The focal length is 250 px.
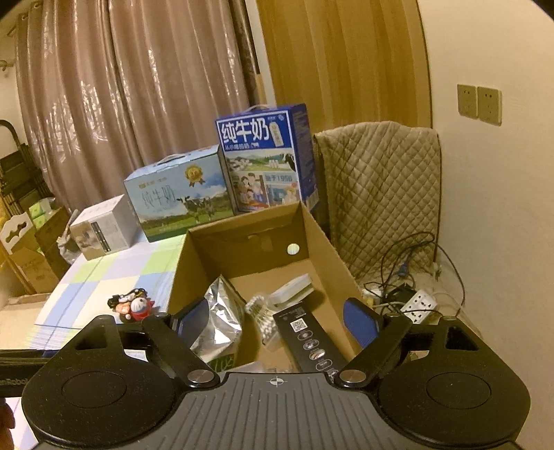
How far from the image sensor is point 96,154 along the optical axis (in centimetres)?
138.4

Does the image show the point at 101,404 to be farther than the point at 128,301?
No

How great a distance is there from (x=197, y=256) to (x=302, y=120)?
1.281 ft

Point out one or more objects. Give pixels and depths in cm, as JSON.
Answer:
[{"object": "black carton", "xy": [308, 339], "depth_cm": 26.7}, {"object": "cardboard box", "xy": [322, 239], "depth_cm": 35.8}, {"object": "silver pouch", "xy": [218, 318], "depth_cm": 34.7}]

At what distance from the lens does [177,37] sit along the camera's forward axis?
42.64 inches

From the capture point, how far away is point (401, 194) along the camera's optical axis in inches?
28.31

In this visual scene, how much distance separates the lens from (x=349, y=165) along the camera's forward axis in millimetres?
683

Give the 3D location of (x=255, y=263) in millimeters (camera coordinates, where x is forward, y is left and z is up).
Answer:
(496, 40, -46)

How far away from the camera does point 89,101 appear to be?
1.173 meters

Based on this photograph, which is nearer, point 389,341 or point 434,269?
point 389,341

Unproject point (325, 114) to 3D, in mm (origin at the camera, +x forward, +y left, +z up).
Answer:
(655, -138, 351)

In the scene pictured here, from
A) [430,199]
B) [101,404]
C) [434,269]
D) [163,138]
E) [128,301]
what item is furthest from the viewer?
[163,138]

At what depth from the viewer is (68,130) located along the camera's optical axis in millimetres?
1237

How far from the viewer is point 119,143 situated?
54.50 inches

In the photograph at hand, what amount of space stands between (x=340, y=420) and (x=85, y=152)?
1980 millimetres

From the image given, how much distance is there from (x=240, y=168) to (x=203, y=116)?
3.127 feet

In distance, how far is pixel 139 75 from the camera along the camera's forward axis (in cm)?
117.8

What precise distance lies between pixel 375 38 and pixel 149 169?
0.736 meters
